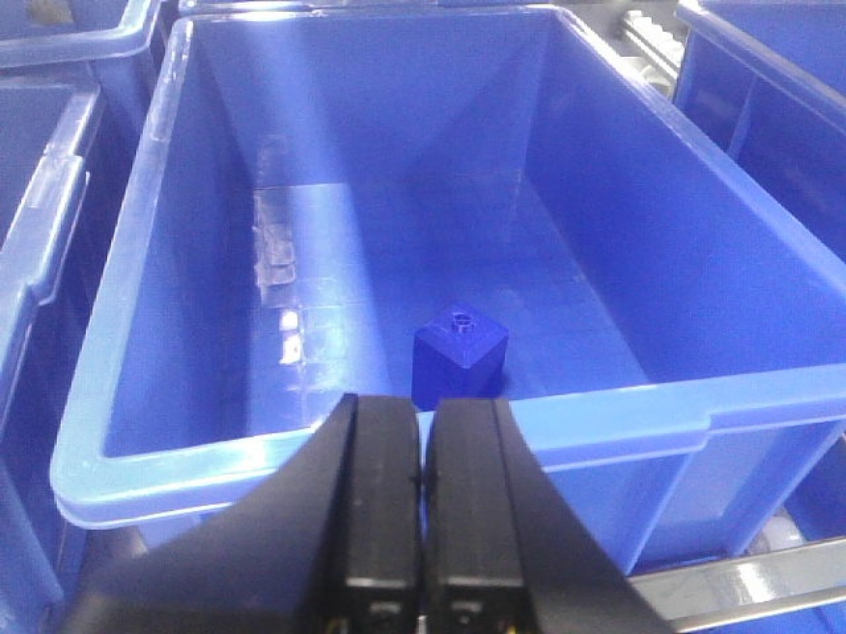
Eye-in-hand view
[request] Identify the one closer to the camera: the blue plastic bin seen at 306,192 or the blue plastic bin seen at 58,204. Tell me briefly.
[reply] The blue plastic bin seen at 58,204 is closest.
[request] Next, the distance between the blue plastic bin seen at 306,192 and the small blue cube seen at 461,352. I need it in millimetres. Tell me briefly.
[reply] roughly 322 millimeters
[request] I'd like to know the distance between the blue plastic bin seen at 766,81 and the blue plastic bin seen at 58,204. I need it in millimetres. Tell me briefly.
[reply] Around 525 millimeters, point to point.
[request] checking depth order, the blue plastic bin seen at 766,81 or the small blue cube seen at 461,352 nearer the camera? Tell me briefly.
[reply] The small blue cube is the nearer one.
